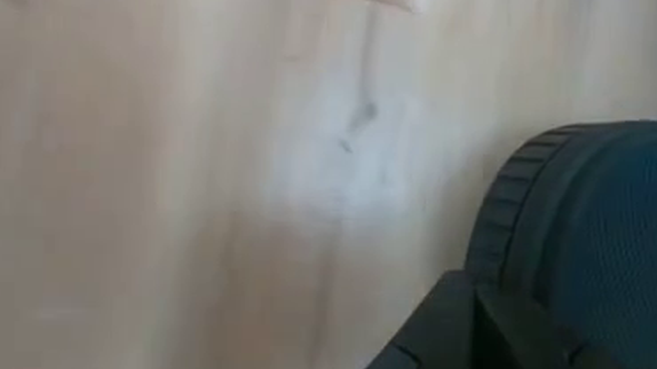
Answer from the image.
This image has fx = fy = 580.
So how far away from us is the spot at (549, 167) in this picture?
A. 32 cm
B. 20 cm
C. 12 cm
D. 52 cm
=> C
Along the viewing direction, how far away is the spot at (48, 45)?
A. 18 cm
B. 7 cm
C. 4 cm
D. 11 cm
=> D
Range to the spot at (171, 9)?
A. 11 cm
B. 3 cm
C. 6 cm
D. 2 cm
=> A
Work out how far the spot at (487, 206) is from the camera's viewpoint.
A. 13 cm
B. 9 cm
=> A
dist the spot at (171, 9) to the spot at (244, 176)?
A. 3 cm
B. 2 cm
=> A
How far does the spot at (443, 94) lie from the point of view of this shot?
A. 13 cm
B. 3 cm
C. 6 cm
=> A
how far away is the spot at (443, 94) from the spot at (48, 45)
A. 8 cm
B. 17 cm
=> A
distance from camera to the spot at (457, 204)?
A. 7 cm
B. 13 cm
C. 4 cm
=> B
